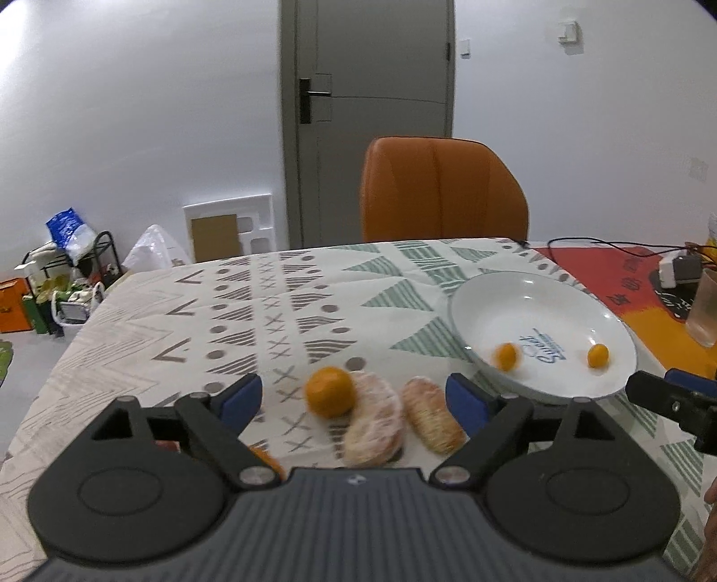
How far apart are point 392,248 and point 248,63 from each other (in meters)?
1.359

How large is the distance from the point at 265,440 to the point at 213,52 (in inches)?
65.60

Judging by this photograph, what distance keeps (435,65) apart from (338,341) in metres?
1.709

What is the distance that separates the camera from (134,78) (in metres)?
1.075

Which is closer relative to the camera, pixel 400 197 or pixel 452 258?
pixel 452 258

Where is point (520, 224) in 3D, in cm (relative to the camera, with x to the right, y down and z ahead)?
(43.1, -19.7, 78.4)

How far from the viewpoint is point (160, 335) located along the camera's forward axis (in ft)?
1.060

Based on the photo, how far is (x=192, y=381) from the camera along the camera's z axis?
264 mm

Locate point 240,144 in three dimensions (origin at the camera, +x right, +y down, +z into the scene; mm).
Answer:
(-556, -745, 1413)

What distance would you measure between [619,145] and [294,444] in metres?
1.076

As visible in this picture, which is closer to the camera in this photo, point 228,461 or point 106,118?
point 228,461

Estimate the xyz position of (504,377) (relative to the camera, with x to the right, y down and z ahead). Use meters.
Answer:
(0.112, 0.059, 0.230)

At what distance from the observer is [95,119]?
43.66 inches

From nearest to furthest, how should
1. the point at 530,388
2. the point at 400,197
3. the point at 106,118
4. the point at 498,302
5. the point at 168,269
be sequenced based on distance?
the point at 530,388 < the point at 498,302 < the point at 168,269 < the point at 400,197 < the point at 106,118

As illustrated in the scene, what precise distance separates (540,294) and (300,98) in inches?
57.71

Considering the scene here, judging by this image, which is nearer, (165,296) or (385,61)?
(165,296)

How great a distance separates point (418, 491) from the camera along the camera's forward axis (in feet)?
0.180

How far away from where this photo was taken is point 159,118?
1.230 meters

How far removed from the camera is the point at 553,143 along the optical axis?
93.9 cm

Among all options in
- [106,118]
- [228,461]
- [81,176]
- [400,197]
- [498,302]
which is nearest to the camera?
[228,461]

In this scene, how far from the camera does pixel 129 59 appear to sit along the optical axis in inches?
39.75

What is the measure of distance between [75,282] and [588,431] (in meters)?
1.952

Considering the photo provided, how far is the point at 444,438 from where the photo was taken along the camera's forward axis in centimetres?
21.7
